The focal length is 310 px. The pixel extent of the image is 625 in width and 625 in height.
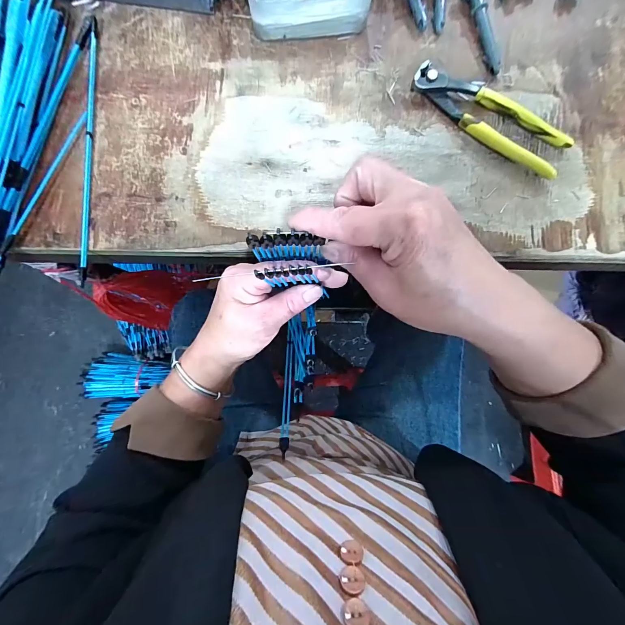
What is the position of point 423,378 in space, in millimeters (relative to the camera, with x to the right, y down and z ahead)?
(151, 89, 427)

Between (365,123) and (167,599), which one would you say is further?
(365,123)

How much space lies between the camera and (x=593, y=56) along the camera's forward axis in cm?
33.4

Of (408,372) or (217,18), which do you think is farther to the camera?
(408,372)

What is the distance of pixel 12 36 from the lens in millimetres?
267

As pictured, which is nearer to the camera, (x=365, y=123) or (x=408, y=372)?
(x=365, y=123)

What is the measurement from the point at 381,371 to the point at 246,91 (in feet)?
1.27

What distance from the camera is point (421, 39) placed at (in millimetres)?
327

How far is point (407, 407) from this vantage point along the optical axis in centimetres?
42.2

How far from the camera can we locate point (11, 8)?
10.40 inches

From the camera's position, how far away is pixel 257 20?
0.30 m

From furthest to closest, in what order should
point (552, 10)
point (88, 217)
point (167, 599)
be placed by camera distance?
point (552, 10) → point (88, 217) → point (167, 599)

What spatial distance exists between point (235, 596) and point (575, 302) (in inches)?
41.40

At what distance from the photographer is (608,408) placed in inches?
6.94

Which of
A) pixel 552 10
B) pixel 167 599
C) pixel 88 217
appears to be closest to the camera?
pixel 167 599

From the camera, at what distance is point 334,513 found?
18.8 cm

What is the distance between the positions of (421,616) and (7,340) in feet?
4.59

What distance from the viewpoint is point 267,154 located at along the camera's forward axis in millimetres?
307

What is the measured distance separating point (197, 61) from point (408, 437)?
1.607ft

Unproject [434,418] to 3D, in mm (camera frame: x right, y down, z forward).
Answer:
(163, 142, 419)

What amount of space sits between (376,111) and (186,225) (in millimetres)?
220

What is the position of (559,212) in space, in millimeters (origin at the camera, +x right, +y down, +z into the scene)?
(244, -98, 309)

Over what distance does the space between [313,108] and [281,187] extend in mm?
89
